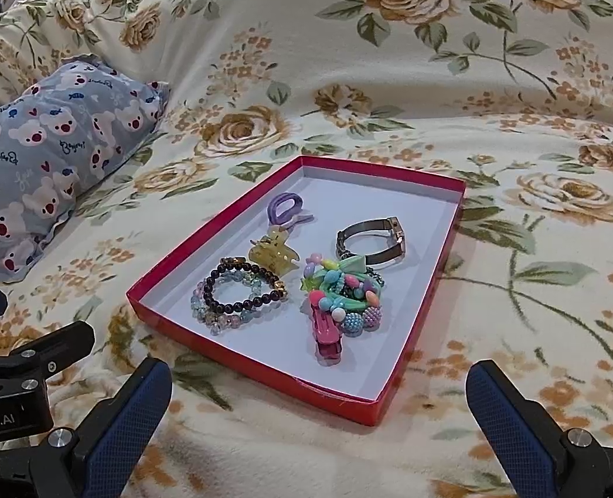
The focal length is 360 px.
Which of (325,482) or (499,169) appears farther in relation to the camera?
(499,169)

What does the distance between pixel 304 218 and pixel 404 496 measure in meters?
0.290

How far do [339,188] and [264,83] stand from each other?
1.066ft

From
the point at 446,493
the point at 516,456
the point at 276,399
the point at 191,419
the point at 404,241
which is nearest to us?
the point at 516,456

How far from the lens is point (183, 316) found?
0.278 metres

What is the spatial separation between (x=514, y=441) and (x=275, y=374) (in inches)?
5.69

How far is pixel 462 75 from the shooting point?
0.513 meters

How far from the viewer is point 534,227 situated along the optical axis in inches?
12.11

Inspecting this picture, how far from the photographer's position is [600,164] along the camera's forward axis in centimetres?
38.5

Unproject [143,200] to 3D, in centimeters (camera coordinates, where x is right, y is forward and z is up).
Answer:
(-26.7, 54.7, 8.1)

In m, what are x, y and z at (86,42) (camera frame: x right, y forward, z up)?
(-0.570, 0.689, 0.535)

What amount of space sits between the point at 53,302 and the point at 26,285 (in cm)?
10.6

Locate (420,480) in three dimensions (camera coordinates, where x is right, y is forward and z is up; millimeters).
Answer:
(51, 132, -104)

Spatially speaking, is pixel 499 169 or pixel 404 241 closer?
pixel 404 241

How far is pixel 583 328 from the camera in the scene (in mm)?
198

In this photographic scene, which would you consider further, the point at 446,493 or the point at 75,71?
the point at 75,71

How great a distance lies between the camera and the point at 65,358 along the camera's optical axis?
0.135m

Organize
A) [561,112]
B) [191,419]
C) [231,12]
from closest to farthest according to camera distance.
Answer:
[191,419]
[561,112]
[231,12]

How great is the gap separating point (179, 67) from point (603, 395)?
867 millimetres

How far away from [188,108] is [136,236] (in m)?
0.364

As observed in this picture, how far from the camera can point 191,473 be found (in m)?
0.149

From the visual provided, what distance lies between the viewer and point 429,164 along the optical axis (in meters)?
0.456

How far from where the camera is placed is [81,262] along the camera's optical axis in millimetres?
427
